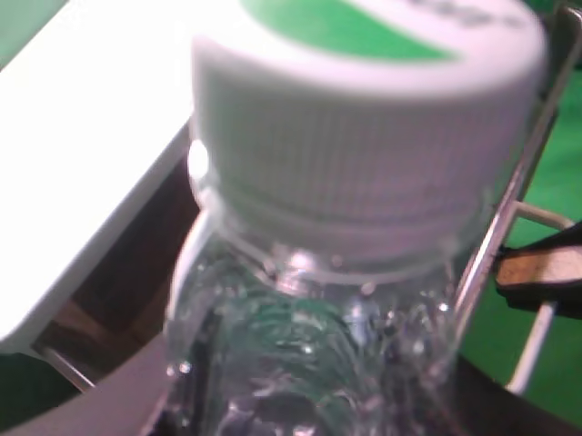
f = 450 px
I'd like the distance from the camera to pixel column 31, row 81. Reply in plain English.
The scene depth at pixel column 31, row 81 is 14.4 inches.
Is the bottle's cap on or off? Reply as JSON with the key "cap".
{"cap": "on"}
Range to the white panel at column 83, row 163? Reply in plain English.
The distance from the camera to the white panel at column 83, row 163 is 11.3 inches.
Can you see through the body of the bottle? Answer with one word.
Yes
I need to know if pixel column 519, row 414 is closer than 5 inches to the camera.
Yes
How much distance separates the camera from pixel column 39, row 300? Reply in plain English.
Relative to the camera, pixel column 39, row 300 sits at a depth of 9.3 inches.
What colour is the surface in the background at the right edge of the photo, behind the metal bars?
Bright green
